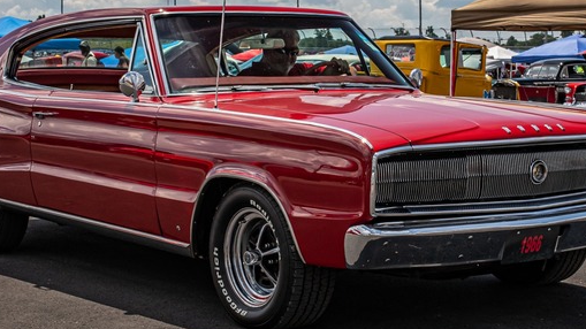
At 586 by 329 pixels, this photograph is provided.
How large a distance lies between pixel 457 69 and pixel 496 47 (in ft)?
97.1

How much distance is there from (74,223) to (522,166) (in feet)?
8.78

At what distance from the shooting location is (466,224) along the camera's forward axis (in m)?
4.66

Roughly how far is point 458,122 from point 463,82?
816 inches

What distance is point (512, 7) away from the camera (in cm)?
1537

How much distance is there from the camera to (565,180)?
5.06 m

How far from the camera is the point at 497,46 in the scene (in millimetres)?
55488

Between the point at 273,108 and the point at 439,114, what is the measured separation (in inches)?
31.2

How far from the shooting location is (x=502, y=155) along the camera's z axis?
4.82 metres

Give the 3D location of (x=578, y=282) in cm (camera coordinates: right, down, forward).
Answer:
(162, 67, 629)

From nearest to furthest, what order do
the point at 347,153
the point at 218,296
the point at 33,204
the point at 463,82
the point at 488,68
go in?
the point at 347,153, the point at 218,296, the point at 33,204, the point at 463,82, the point at 488,68

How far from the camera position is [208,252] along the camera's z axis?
17.7 feet

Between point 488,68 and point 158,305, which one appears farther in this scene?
point 488,68

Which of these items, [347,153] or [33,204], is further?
[33,204]

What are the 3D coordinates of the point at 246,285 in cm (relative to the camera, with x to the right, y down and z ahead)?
(-22, 57, 518)

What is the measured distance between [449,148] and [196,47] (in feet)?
6.31

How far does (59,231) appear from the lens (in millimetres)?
8232

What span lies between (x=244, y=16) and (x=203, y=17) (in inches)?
10.3

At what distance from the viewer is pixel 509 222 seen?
472 centimetres

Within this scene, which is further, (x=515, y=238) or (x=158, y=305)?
(x=158, y=305)

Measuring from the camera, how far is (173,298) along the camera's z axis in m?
5.86

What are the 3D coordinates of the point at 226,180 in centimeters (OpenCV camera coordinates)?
(-31, 7, 515)

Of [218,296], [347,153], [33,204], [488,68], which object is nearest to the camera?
[347,153]
